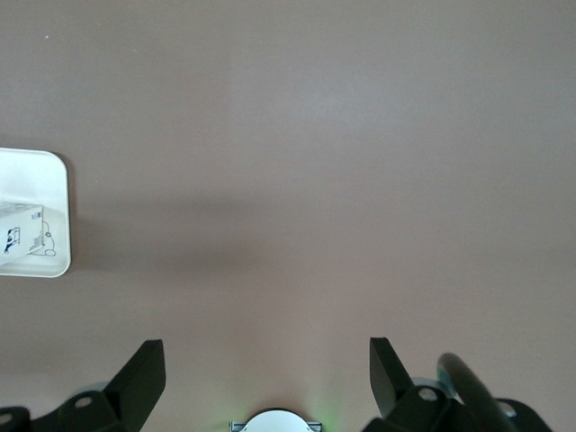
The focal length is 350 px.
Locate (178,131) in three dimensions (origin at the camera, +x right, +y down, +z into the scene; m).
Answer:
(-0.186, -0.143, 0.580)

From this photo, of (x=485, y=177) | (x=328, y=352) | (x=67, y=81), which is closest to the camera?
(x=67, y=81)

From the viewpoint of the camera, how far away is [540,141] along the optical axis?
606mm

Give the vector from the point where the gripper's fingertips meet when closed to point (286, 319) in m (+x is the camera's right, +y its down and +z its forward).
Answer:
(0.004, 0.134, 0.494)

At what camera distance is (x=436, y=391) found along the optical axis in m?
0.112

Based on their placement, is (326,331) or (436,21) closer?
(436,21)

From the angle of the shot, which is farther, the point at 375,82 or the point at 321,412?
the point at 321,412

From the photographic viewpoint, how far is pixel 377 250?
25.04 inches

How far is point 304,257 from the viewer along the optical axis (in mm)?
634

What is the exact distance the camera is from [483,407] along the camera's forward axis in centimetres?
9.9

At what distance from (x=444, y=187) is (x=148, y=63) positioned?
1.779ft

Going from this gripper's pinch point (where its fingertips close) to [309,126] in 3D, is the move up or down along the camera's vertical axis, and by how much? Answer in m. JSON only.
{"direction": "up", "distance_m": 0.213}

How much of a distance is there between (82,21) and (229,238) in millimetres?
416

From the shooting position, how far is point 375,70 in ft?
1.875

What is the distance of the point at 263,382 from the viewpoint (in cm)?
68.4

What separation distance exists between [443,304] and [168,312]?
0.519 metres

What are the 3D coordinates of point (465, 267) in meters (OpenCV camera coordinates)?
(0.329, 0.094, 0.650)

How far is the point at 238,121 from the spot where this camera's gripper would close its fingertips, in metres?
0.477

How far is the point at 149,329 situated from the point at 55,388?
227 mm

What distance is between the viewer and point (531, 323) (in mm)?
680

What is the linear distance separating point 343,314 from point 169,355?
0.341 metres

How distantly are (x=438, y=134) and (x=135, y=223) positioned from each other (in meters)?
0.549

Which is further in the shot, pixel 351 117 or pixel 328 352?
pixel 328 352

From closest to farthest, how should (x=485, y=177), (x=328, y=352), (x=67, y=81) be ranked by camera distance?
(x=67, y=81), (x=485, y=177), (x=328, y=352)

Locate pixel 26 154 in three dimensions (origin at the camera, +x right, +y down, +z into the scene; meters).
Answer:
(-0.437, -0.105, 0.571)

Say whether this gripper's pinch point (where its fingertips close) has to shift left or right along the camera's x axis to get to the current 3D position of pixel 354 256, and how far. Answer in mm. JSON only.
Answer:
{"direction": "right", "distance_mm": 127}

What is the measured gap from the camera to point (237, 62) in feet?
1.841
